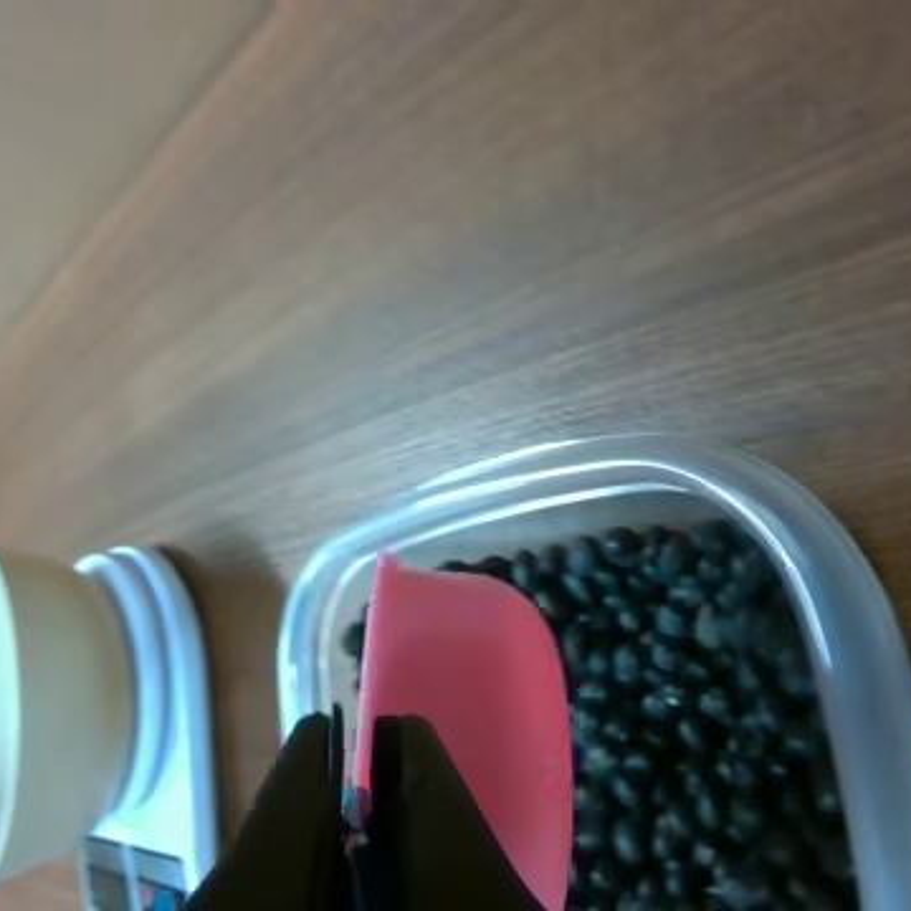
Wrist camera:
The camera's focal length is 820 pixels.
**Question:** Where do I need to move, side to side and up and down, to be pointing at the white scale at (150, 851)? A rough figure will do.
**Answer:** 11 centimeters to the left / 29 centimeters down.

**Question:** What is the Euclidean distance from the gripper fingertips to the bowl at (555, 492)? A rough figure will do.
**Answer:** ~9 centimeters.

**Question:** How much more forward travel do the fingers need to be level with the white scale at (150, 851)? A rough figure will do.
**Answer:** ~22 centimeters.

